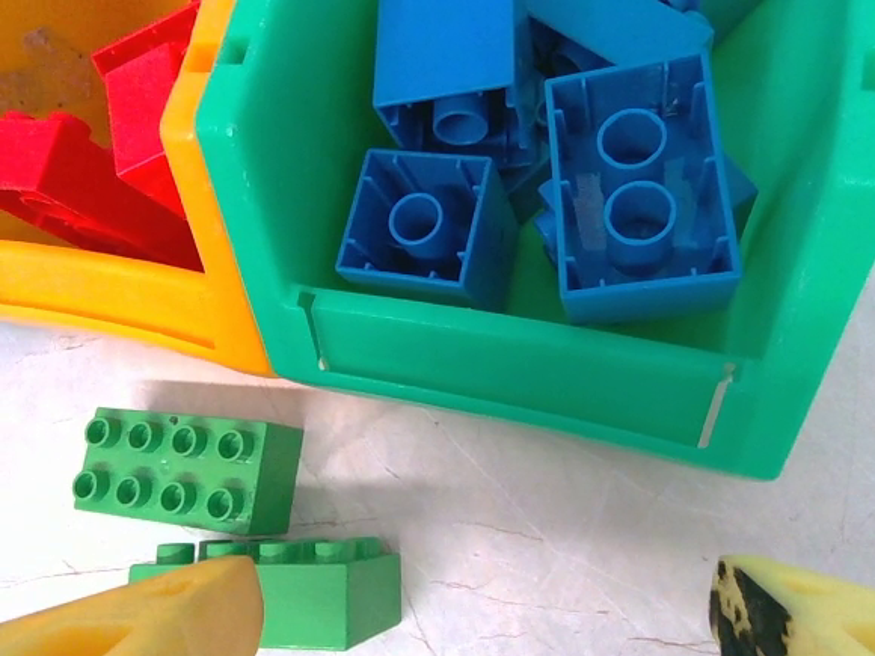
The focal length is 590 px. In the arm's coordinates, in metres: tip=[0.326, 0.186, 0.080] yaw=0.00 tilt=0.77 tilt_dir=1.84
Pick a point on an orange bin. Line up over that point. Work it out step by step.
Orange bin: pixel (91, 287)
Where the gripper would land: (550, 563)
Offset right in the image ≈ -0.120 m
Offset up in the image ≈ 0.076 m
Image right, in the arm's axes = (cos(yaw), sin(yaw)) = (cos(0.00), sin(0.00)) = (1.000, 0.000)
Image up, in the arm's axes = (-sin(yaw), cos(yaw)) = (0.000, 1.000)
Move = offset right * image right + offset up * image up = -0.120 * (1.000, 0.000) + 0.076 * (0.000, 1.000) = (-0.120, 0.076) m
Goal = tip + move = (0.326, 0.186) + (-0.120, 0.076) = (0.206, 0.262) m
Distance to move = sqrt((-0.120)^2 + 0.076^2) = 0.142 m
Lined up already (within 0.02 m)? 0.142 >= 0.02, so no
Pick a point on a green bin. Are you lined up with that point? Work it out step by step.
Green bin: pixel (528, 370)
Where the gripper would land: (550, 563)
Offset right in the image ≈ 0.003 m
Offset up in the image ≈ 0.041 m
Image right, in the arm's axes = (cos(yaw), sin(yaw)) = (cos(0.00), sin(0.00)) = (1.000, 0.000)
Image up, in the arm's axes = (-sin(yaw), cos(yaw)) = (0.000, 1.000)
Move = offset right * image right + offset up * image up = 0.003 * (1.000, 0.000) + 0.041 * (0.000, 1.000) = (0.003, 0.041) m
Goal = tip + move = (0.326, 0.186) + (0.003, 0.041) = (0.329, 0.227) m
Distance to move = sqrt(0.003^2 + 0.041^2) = 0.041 m
Lined up (within 0.02 m)? 0.041 >= 0.02, so no
